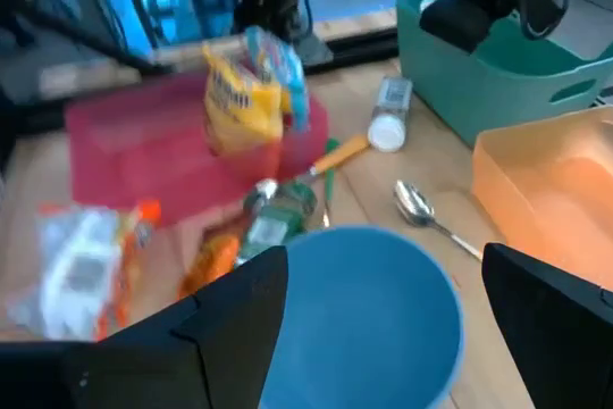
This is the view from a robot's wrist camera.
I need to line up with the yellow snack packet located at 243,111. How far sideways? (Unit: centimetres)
left: 13
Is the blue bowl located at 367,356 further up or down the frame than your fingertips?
down
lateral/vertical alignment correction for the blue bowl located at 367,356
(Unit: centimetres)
left: 0, down: 16
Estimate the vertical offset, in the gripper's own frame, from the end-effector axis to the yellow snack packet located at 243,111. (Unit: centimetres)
up: 1
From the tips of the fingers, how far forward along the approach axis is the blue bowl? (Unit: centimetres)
13
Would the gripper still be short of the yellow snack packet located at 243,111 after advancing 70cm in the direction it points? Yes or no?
no
